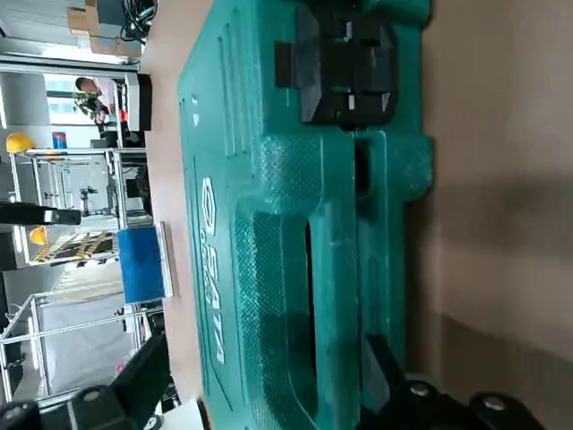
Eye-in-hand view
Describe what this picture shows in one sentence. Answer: A hard plastic carrying case with a black latch sits on a brown surface close to the camera, with black gripper parts at the edge and metal-framed racks, yellow helmets and a person in the background.
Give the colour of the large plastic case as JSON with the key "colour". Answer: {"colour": "green"}
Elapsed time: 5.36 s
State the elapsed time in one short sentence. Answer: The elapsed time is 5.36 s.
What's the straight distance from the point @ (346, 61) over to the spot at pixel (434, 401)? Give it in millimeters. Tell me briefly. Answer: Around 123 millimeters, point to point.
